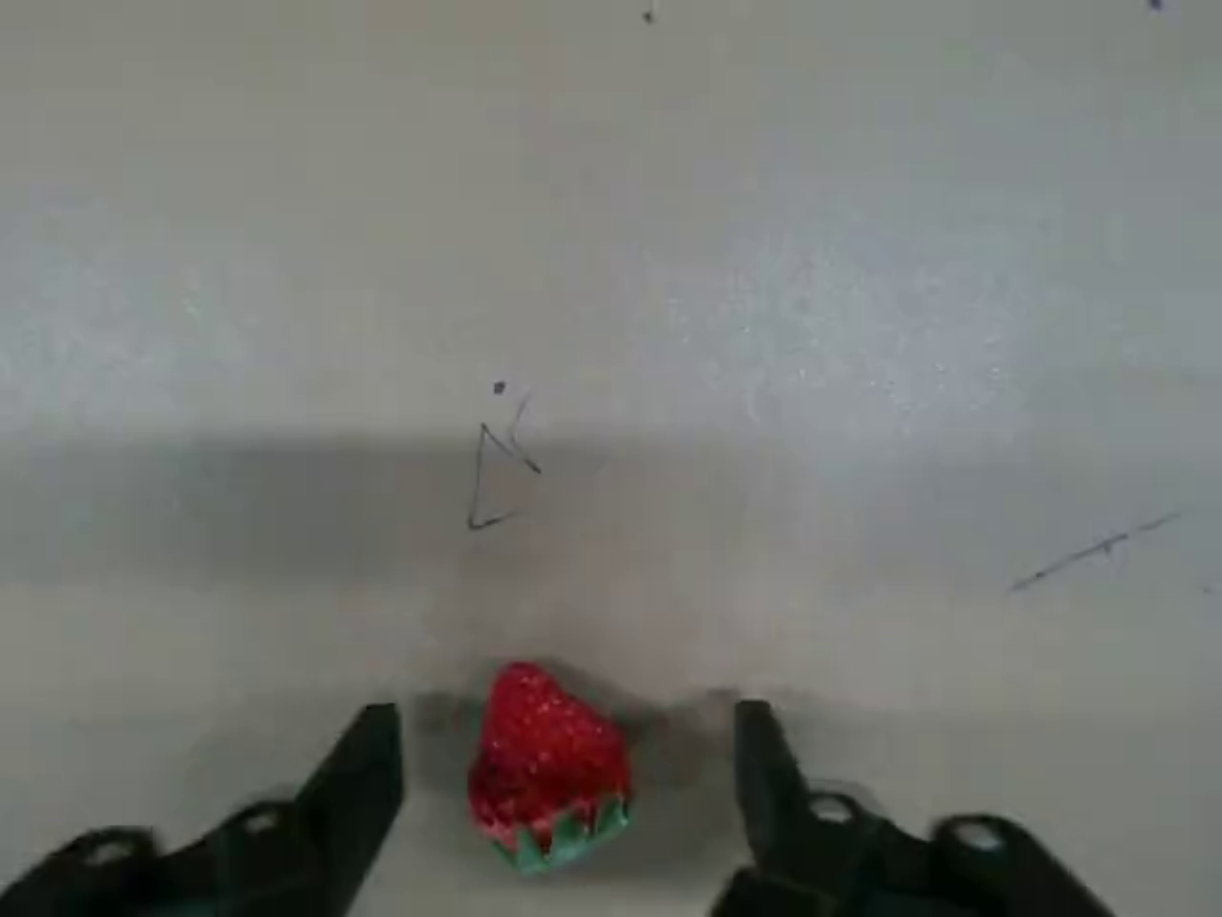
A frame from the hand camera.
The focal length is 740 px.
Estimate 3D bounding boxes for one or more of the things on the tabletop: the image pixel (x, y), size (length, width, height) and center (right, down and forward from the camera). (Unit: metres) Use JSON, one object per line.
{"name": "red strawberry", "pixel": [548, 780], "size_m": [0.033, 0.026, 0.028], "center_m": [-0.013, 0.060, 0.146]}

